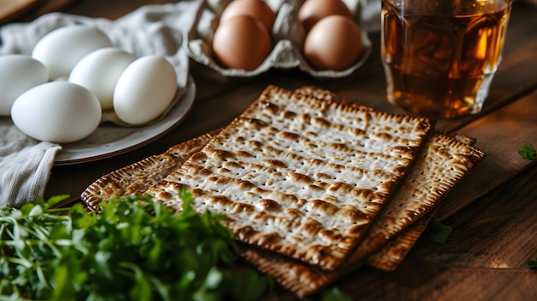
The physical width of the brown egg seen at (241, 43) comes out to 4 cm.
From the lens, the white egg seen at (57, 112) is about 64 cm away.
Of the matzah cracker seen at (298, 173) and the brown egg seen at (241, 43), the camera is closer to the matzah cracker.
